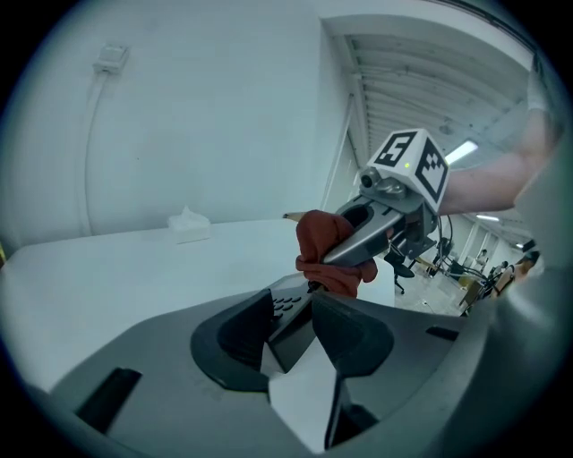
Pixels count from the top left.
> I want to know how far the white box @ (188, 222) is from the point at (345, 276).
37.6 cm
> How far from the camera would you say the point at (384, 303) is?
25.4 cm
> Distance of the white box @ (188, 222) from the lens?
31.1 cm
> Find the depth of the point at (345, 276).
13.7 cm
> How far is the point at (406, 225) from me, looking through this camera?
13.2 cm
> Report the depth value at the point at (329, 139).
128.3 cm
